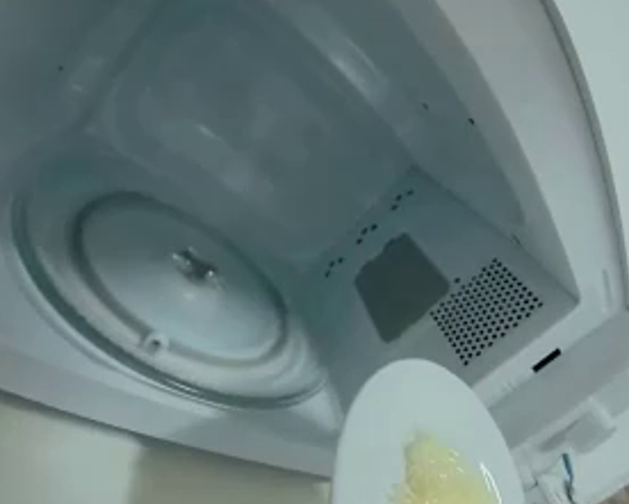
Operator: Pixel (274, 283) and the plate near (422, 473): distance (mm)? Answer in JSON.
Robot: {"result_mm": 242}
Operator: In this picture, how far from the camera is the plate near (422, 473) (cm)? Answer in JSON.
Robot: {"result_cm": 11}
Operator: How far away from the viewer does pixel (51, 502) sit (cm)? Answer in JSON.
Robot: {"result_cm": 11}
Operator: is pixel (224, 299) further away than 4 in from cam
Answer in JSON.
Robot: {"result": true}
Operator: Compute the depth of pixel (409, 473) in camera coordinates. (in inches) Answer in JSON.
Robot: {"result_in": 4}
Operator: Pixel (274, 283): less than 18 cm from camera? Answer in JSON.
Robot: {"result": false}
